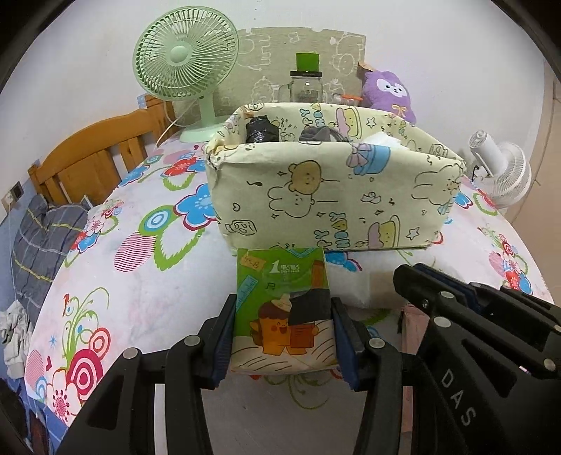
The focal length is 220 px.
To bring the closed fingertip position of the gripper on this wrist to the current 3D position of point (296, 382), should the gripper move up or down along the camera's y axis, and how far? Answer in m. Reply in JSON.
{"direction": "down", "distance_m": 0.050}

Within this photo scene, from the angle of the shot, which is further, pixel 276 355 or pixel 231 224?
pixel 231 224

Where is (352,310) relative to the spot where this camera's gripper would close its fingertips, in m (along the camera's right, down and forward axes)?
(0.051, 0.013, 0.016)

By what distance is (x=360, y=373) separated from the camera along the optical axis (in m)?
0.064

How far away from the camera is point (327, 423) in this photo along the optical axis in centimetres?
9.4

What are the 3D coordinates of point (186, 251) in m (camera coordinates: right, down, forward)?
(-0.092, 0.006, 0.192)

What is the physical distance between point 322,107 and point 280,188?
6.38 inches

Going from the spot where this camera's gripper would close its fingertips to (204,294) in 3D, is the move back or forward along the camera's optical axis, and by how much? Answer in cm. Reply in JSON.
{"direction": "forward", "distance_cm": 3.0}

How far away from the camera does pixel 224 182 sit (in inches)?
4.80

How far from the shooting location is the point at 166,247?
0.197 m

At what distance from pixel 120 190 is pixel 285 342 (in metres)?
0.379

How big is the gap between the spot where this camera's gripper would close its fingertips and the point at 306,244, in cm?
5.6

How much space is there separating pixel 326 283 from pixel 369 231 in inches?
2.85

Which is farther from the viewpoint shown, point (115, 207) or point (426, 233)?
point (115, 207)

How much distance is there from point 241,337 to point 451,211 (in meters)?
0.297

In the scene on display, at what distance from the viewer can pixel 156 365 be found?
64mm

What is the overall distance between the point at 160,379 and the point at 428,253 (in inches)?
9.09

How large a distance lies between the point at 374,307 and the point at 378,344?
0.248 feet

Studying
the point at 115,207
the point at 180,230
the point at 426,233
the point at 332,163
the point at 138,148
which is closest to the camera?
the point at 332,163

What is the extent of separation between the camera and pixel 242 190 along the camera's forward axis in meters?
0.127

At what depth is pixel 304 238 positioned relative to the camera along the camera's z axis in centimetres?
16.5

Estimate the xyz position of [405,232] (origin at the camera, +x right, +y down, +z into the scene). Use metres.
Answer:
(0.105, -0.011, 0.164)

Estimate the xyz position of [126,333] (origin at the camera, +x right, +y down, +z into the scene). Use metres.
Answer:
(-0.128, 0.072, 0.131)

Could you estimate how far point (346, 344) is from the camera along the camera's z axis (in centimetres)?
8.0

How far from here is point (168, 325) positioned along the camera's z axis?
5.51 inches

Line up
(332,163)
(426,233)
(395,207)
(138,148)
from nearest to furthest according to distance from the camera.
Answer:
(332,163)
(395,207)
(426,233)
(138,148)

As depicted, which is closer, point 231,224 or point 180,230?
point 231,224
